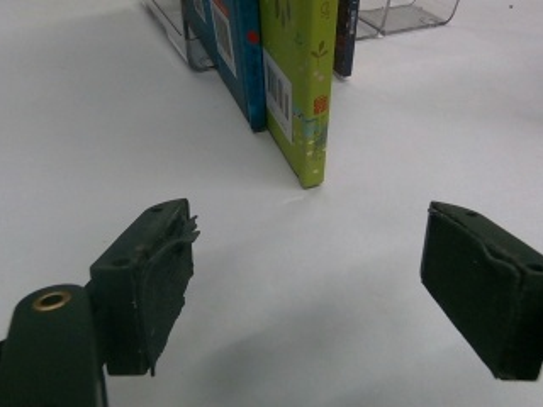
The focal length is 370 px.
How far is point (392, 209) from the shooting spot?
16.7 cm

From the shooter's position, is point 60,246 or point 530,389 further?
point 60,246

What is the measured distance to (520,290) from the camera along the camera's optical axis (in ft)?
0.214

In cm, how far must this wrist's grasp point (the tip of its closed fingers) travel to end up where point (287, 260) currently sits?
3.5

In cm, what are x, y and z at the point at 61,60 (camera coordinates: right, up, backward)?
(-14.2, 9.7, -24.9)

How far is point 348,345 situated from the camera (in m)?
0.123

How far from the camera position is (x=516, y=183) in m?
0.184

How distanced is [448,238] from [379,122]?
14.1 centimetres

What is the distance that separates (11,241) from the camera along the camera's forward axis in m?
0.145

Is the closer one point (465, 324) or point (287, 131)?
point (465, 324)

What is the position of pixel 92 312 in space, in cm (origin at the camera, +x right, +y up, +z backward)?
(-3.1, -1.9, -6.4)

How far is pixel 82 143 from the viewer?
0.189 metres

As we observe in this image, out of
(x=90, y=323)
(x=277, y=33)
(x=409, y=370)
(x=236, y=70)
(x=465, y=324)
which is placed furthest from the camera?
(x=236, y=70)

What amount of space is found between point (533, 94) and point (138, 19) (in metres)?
0.303

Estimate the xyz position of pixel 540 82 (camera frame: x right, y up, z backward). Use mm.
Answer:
(192, 87, -261)

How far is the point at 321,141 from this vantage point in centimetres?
15.5

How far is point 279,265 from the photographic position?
14.4 centimetres

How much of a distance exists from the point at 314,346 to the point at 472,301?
2.31 inches

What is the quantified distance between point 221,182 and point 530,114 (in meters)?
0.201

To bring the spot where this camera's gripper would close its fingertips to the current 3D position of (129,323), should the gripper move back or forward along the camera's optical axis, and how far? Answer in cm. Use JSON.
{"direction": "back", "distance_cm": 4.4}

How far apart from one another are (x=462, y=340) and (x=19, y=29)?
1.145ft

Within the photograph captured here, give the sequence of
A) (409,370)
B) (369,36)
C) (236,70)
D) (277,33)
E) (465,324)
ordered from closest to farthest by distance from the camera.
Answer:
(465,324) < (409,370) < (277,33) < (236,70) < (369,36)

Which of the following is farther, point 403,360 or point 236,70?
point 236,70

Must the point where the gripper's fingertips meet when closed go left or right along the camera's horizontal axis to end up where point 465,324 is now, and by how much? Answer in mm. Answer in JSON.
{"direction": "right", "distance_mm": 34}

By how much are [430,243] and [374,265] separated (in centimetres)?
5.3

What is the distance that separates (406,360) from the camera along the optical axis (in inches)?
4.75

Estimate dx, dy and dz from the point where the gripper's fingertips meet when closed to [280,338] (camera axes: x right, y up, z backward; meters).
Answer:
(-0.007, -0.038, -0.010)
